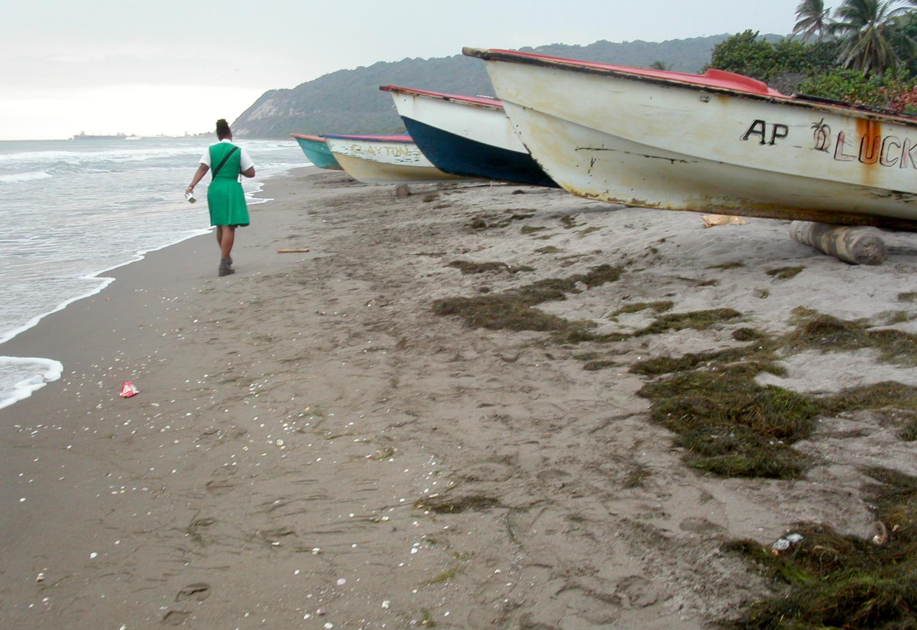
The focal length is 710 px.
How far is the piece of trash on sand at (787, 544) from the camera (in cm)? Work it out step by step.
Edges: (771, 549), (802, 536)
Actual size ≈ 10.3 cm
Size in the image = √((802 − 771)² + (549 − 536)²) = 34 px
Depth = focal length × actual size ÷ size in the image = 710 × 10.3 ÷ 34 = 215.1 cm
